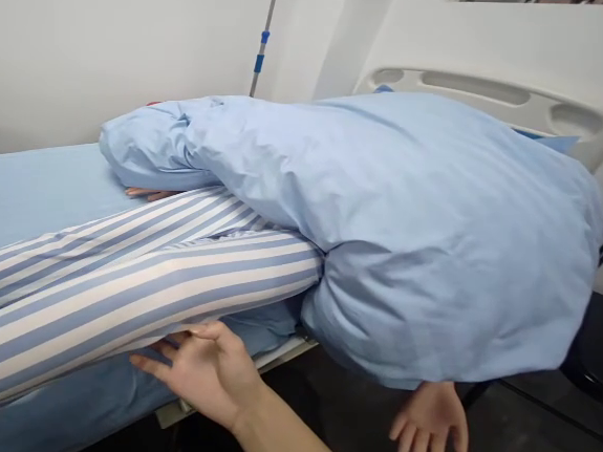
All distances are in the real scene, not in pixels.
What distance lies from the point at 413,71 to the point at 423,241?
1.296 m

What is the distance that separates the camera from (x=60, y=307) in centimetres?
27.4

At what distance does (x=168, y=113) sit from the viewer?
0.666 m

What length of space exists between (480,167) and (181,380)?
0.526 m

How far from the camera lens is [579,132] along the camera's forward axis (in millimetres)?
1239

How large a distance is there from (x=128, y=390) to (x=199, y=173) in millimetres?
477

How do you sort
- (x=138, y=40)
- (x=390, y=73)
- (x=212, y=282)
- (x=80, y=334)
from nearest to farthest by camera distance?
(x=80, y=334) < (x=212, y=282) < (x=138, y=40) < (x=390, y=73)

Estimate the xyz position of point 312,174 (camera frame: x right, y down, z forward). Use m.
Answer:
(0.015, -0.098, 0.480)

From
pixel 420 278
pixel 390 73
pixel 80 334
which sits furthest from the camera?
pixel 390 73

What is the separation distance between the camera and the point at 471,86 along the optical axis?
4.166ft

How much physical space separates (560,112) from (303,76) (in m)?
0.922

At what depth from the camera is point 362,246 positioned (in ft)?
1.503

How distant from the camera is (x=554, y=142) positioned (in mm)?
993

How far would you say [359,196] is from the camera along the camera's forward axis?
468mm

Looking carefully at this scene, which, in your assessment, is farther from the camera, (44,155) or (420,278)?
(44,155)

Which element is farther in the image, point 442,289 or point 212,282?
point 442,289

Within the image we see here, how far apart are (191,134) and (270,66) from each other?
3.610 feet

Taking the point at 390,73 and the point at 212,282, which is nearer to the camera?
the point at 212,282

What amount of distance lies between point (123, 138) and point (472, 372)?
0.761 m

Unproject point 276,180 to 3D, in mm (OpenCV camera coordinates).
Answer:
(-39, -94, 513)

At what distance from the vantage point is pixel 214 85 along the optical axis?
139.7 cm

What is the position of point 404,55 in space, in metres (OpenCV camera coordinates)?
(0.434, -0.932, 1.335)

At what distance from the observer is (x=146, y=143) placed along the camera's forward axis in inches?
24.52
